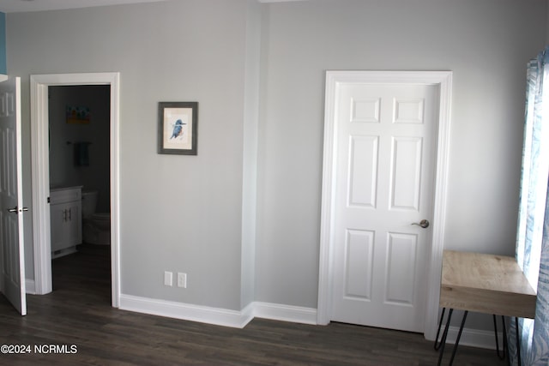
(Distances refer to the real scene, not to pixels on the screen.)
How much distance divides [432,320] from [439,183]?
1063 millimetres

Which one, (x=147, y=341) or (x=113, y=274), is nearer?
(x=147, y=341)

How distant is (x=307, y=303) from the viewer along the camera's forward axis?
13.4ft

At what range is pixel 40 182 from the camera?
458cm

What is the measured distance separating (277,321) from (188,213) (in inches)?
47.1

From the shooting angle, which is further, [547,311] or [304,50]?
[304,50]

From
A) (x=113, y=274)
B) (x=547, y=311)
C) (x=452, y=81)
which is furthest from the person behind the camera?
(x=113, y=274)

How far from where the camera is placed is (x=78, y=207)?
20.8ft

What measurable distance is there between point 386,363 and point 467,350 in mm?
709

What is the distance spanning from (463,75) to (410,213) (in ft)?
3.69

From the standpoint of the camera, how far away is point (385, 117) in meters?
3.85

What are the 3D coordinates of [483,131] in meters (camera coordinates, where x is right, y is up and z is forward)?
(1.56, 0.38, 3.60)

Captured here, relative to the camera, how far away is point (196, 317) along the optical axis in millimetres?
4086

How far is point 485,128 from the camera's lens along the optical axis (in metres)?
3.59

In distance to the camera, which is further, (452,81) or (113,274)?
(113,274)

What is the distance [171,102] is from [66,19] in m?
1.32

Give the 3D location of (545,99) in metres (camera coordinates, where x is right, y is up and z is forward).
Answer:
(1.62, 0.50, 2.89)

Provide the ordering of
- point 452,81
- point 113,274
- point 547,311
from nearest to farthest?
point 547,311 → point 452,81 → point 113,274

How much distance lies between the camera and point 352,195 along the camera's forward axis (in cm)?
399

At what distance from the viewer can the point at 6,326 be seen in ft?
12.6

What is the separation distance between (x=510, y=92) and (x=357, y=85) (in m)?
1.12

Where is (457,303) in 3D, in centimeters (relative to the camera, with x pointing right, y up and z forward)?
(102, -68, 270)

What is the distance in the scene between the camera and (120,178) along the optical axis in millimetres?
4242
